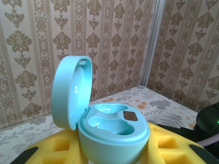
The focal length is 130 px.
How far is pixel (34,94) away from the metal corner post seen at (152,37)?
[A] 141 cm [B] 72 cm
B
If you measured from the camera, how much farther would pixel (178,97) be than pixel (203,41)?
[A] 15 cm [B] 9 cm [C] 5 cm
A
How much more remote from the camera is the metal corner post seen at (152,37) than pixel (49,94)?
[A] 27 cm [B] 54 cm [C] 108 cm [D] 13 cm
A
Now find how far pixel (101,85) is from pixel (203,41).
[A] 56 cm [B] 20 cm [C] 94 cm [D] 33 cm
A
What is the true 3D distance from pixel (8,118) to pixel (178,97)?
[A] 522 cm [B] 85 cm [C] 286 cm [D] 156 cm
B
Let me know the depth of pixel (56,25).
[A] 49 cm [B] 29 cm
A
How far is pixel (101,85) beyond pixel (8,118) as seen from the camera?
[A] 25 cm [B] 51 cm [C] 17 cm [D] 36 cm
A
